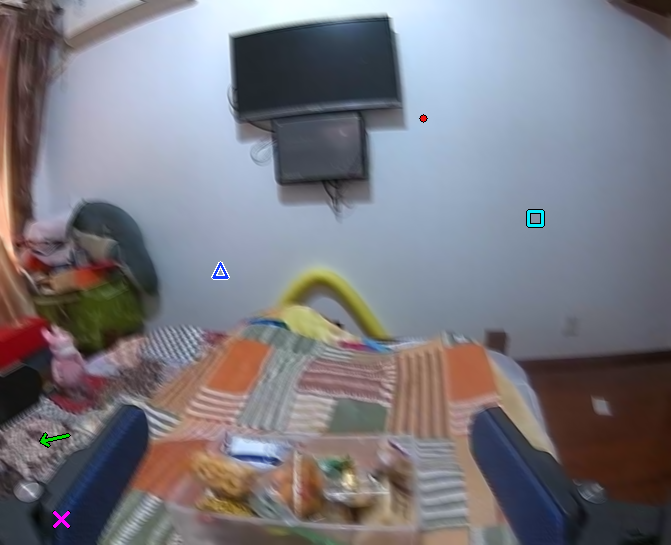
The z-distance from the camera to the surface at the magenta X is 0.06 m.
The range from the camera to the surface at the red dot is 1.57 m.
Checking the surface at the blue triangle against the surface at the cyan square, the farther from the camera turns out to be the surface at the blue triangle.
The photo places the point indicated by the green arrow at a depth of 0.67 m.
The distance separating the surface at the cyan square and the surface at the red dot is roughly 0.68 m.
